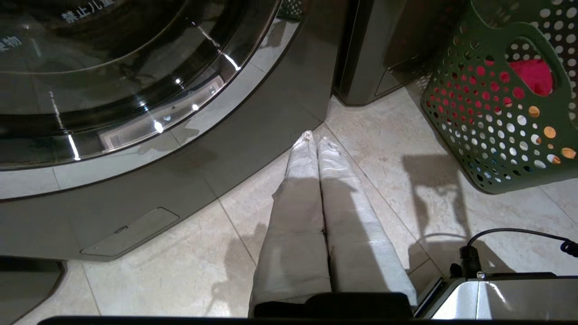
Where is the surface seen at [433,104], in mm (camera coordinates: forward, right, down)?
(716, 352, -152)

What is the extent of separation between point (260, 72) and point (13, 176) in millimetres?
296

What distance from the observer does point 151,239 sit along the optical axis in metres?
0.662

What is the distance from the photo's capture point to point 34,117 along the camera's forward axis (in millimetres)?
298

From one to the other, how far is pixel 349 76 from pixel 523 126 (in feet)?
1.144

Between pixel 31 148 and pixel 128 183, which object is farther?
pixel 128 183

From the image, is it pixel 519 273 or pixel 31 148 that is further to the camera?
pixel 519 273

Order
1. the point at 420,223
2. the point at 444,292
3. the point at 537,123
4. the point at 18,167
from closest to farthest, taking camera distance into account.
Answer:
the point at 18,167, the point at 444,292, the point at 537,123, the point at 420,223

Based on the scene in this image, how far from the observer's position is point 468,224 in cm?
67.5

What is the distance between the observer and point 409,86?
0.812 metres

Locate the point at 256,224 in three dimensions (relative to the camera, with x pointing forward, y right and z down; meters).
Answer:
(0.680, -0.076, 0.134)

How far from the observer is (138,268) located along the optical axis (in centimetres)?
64.6

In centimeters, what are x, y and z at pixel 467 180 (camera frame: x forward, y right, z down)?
(71.2, 43.3, 3.4)

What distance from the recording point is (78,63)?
0.282m

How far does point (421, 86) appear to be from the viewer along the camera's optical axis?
809 mm

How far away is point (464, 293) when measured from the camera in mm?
394

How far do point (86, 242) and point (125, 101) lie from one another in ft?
1.018

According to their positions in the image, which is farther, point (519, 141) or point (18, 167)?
point (519, 141)

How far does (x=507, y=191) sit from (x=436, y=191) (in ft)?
0.470

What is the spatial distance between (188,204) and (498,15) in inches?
30.65

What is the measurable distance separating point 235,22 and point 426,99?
1.881ft

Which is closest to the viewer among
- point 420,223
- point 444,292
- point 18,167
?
point 18,167

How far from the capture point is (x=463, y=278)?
40.1 cm
